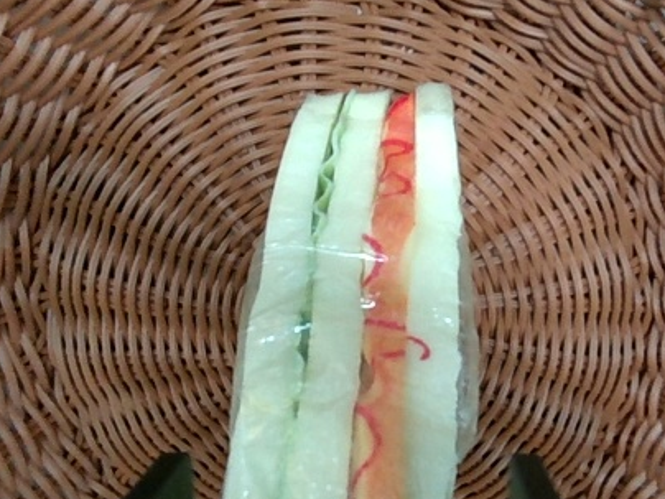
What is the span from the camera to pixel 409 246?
0.503 feet

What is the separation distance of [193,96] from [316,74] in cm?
4.3

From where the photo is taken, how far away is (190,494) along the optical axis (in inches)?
6.10

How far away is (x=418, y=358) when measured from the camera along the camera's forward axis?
0.140 metres

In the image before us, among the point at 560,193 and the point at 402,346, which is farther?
the point at 560,193

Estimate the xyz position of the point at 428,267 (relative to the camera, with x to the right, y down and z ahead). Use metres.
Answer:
(0.023, 0.004, 0.151)

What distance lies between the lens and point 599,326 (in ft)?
0.713

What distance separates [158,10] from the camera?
0.210 meters

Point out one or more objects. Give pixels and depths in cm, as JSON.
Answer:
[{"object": "basket", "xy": [69, 193], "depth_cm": 23.1}, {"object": "sandwich", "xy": [356, 410], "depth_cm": 13.5}]

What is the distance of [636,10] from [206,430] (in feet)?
0.649

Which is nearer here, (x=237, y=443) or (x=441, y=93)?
(x=237, y=443)

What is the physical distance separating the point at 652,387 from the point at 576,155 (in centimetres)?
8.5

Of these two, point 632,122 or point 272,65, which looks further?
point 272,65

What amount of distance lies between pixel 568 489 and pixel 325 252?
14.1 centimetres

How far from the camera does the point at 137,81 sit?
0.223m

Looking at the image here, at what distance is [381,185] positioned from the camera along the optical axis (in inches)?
6.47

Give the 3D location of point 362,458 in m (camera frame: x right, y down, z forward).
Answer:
(0.006, 0.043, 0.130)

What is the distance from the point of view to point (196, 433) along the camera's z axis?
23.9cm
